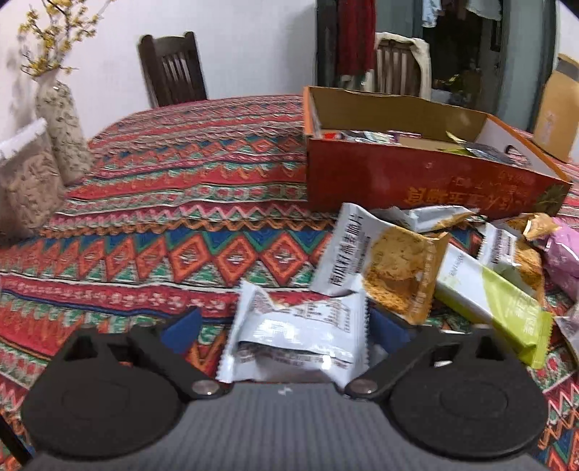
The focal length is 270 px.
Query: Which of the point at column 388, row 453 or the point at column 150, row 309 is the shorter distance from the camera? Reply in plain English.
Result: The point at column 388, row 453, by the look of it.
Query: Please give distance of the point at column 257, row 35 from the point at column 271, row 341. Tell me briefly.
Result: About 74.8in, straight-line.
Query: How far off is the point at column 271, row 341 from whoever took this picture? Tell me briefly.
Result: Approximately 4.8in.
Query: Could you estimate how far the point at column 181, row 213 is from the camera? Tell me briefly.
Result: 9.6in from the camera.
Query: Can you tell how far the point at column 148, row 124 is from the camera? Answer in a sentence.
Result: The depth is 19.4in.
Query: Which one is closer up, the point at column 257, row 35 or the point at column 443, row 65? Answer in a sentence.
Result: The point at column 257, row 35 is nearer.
